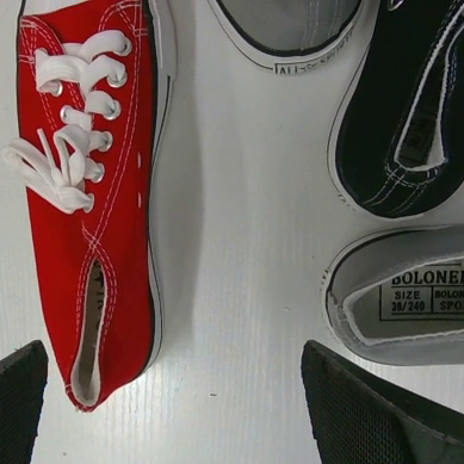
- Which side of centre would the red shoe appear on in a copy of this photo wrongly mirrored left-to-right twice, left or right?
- Left.
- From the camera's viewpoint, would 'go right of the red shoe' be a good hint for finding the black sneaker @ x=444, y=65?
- Yes.
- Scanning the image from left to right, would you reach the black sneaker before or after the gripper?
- After.
